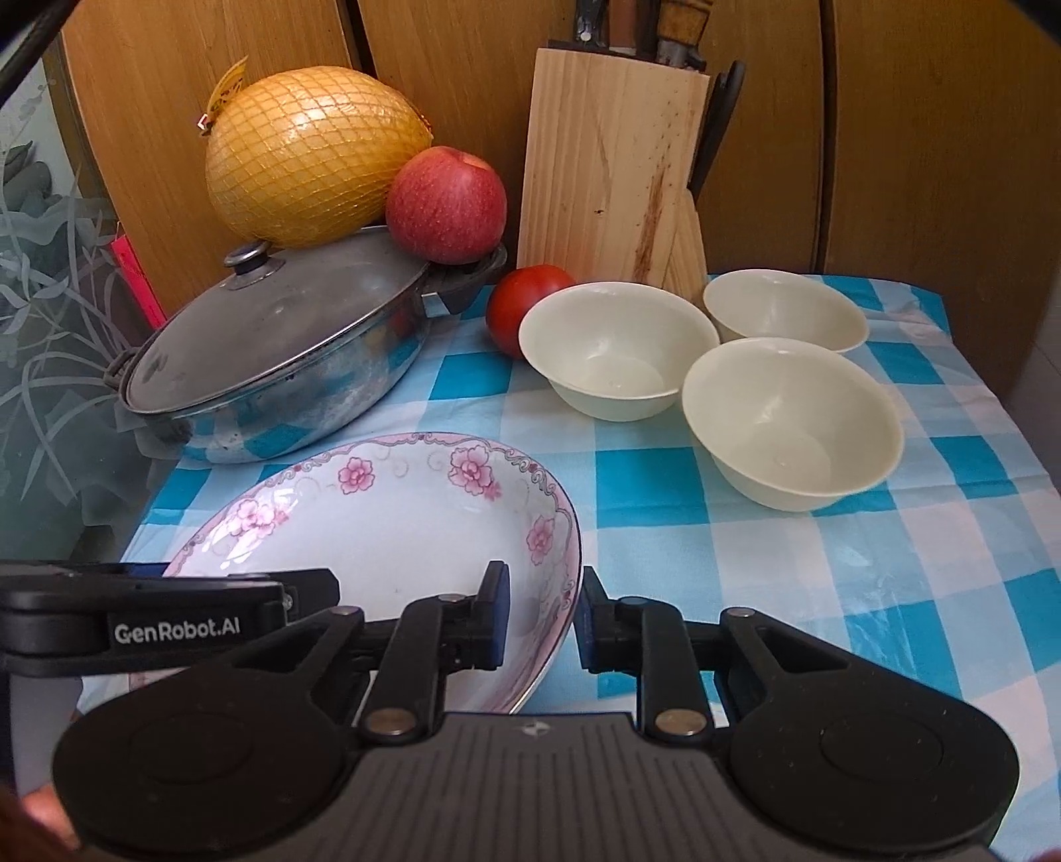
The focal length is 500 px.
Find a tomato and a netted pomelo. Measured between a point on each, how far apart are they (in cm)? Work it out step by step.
Tomato: at (520, 305), depth ≈ 31.6 cm
Netted pomelo: at (311, 156), depth ≈ 24.6 cm
Offset in the image plane ≈ 16.0 cm
Depth offset = 31.6 - 24.6 = 7.0 cm
Total distance = sqrt(offset in the image plane^2 + depth offset^2) = sqrt(16.0^2 + 7.0^2) = 17.5 cm
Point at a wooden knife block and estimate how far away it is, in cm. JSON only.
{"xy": [611, 166], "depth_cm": 28.3}
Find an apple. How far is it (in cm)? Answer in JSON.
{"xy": [447, 203], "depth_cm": 26.8}
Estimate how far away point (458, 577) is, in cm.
18.0
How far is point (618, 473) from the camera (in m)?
0.263
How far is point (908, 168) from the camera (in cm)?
29.3
